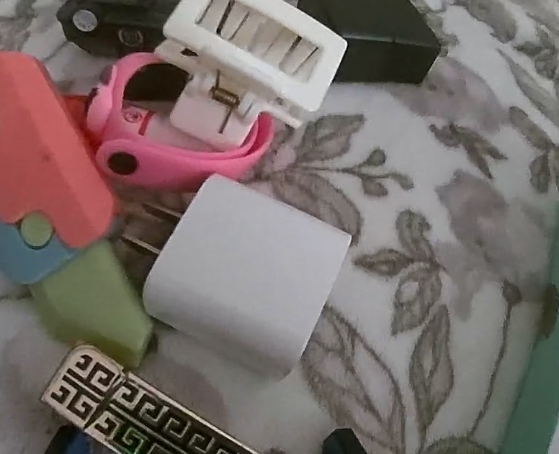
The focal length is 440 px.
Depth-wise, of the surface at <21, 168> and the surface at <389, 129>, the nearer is the surface at <21, 168>.
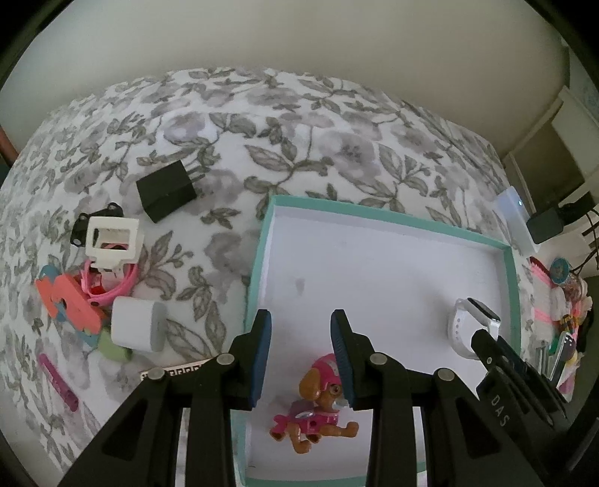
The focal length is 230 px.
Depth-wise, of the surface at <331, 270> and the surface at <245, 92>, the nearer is the surface at <331, 270>.
